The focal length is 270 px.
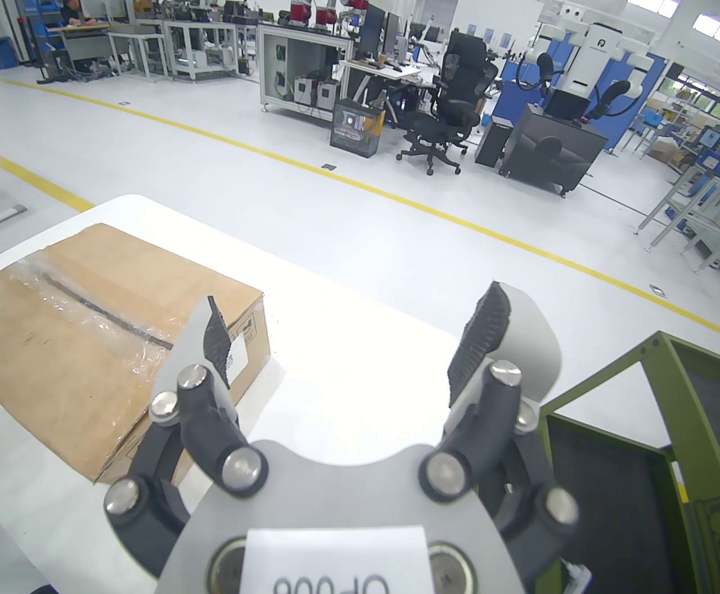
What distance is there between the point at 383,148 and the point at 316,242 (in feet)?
6.349

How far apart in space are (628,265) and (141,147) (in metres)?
4.304

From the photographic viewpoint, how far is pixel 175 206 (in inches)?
69.03

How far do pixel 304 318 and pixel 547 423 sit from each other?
0.636m

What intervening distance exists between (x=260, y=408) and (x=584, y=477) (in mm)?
741

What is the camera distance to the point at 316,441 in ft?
1.289

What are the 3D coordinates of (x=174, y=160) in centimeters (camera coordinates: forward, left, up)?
(216.0, 139.0, 105.1)

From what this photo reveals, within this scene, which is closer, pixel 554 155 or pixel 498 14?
pixel 554 155

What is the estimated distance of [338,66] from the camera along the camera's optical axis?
3.297 meters

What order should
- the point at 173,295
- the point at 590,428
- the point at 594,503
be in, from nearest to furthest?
1. the point at 173,295
2. the point at 594,503
3. the point at 590,428

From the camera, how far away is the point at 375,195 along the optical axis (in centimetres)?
220.9

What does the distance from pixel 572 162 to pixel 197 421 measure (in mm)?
3789

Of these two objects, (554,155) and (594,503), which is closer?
(594,503)

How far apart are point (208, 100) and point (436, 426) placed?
14.262 feet

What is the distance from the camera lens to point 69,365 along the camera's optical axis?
25.8 cm

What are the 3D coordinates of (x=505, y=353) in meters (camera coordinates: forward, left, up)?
(0.083, -0.051, -0.021)

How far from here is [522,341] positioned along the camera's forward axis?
82 millimetres

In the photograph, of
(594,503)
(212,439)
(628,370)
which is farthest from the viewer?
(628,370)

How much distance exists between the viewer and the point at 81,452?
0.707ft

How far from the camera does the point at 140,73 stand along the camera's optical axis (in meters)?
3.938

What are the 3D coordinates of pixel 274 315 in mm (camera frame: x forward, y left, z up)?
(535, 140, -52)

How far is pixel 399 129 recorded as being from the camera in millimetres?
3577

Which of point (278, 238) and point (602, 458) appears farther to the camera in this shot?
point (278, 238)
